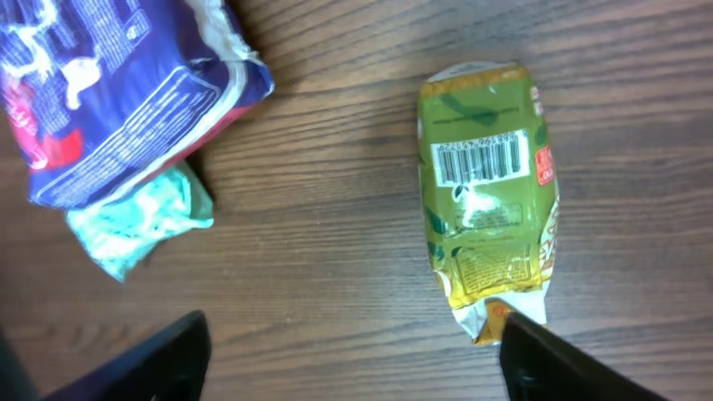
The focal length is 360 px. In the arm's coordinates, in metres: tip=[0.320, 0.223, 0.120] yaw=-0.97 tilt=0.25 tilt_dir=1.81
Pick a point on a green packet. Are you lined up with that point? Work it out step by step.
Green packet: pixel (119, 228)
Going straight down, the gripper lands at: (405, 186)
Gap right in the picture ≈ -0.184 m
Gap up in the picture ≈ -0.035 m
Picture right, in the arm's axes = (cos(yaw), sin(yaw)) = (cos(-0.97), sin(-0.97)) = (0.565, -0.825)
Picture up, in the arm's axes = (-sin(yaw), cos(yaw)) = (0.825, 0.565)
Move = gap right × picture right + gap up × picture up = -0.184 × (0.565, -0.825) + (-0.035) × (0.825, 0.565) = (-0.133, 0.132) m
Goal = tip + move = (0.320, 0.223) + (-0.133, 0.132) = (0.187, 0.355) m
Distance to move = √((-0.133)² + 0.132²) = 0.187 m
Lined up (within 0.02 m)? 0.187 ≥ 0.02, so no
